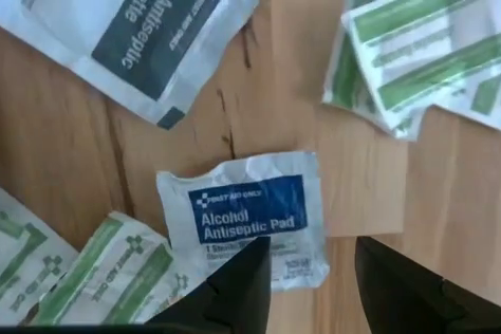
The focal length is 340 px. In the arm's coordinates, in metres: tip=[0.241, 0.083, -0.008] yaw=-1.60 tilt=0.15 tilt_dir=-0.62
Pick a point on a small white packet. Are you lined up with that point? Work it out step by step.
Small white packet: pixel (254, 200)
Going straight down, the gripper lands at: (316, 243)
Offset right in the picture ~ -0.020 m
Offset up in the picture ~ 0.015 m
Picture right, in the arm's axes = (cos(yaw), sin(yaw)) = (cos(-1.60), sin(-1.60)) = (-0.029, -1.000)
Picture up, in the arm's axes = (-sin(yaw), cos(yaw)) = (1.000, -0.029)
Move = offset right * picture right + offset up * picture up = -0.020 * (-0.029, -1.000) + 0.015 * (1.000, -0.029) = (0.016, 0.020) m
Goal = tip + move = (0.241, 0.083) + (0.016, 0.020) = (0.257, 0.103) m
Distance to move = sqrt(0.016**2 + 0.020**2) = 0.026 m
Lined up (within 0.02 m)? 0.026 >= 0.02, so no
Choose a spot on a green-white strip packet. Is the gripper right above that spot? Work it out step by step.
Green-white strip packet: pixel (434, 45)
Going straight down, the gripper lands at: (316, 243)
Offset right in the picture ~ 0.033 m
Offset up in the picture ~ 0.061 m
Picture right, in the arm's axes = (cos(yaw), sin(yaw)) = (cos(-1.60), sin(-1.60)) = (-0.029, -1.000)
Picture up, in the arm's axes = (-sin(yaw), cos(yaw)) = (1.000, -0.029)
Move = offset right * picture right + offset up * picture up = 0.033 * (-0.029, -1.000) + 0.061 * (1.000, -0.029) = (0.060, -0.035) m
Goal = tip + move = (0.241, 0.083) + (0.060, -0.035) = (0.301, 0.048) m
Distance to move = sqrt(0.060**2 + (-0.035)**2) = 0.069 m
Lined up (within 0.02 m)? 0.069 >= 0.02, so no
